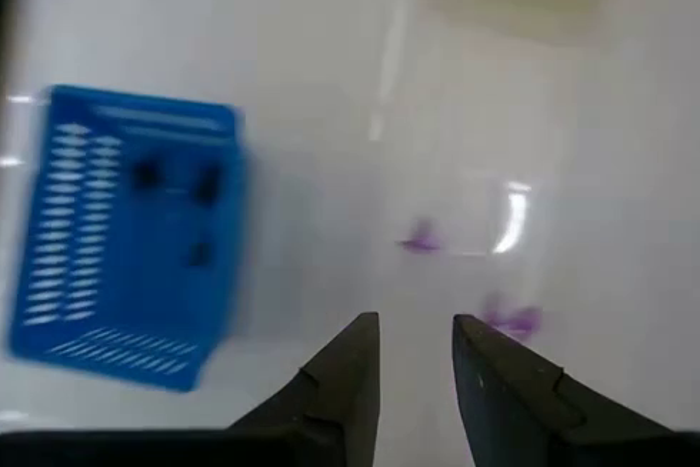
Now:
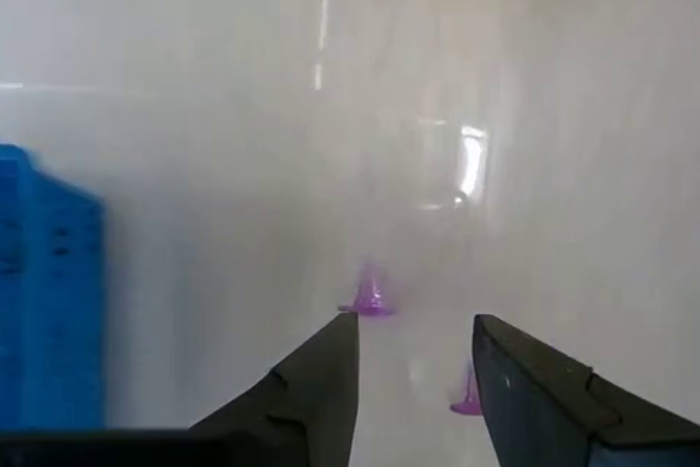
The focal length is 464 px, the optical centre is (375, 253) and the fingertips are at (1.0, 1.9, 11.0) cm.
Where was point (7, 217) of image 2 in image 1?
[194, 163]
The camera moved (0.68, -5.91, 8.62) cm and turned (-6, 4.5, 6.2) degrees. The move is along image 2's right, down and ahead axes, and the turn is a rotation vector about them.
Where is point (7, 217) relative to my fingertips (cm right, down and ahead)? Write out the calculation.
Match in image 1: (194, 163)
Lens distortion: small
Corrected for the turn = (194, 163) rotated by (6, -4.5, -6.2) degrees = (133, 131)
Disparity in x = 133 - 7 = 126 px
Pixels from centre = 133 - 375 = -242 px
Depth = (focal length · move right - pixels from centre · move ahead) / disparity = (464 · 0.68 - (-242) · 8.62) / 126 = (315.52 - (-2086.04)) / 126 = 2401.56 / 126 = 19.1 cm
Right of the camera ≈ -15.4 cm
Down from the camera ≈ -1.5 cm
Offset = (right, down, depth) - fingertips = (-15.4, -1.5, 19.1) - (1.0, 1.9, 11.0) = (-16.4, -3.4, 8.1) cm
Would closing now pinch that exact spot? no
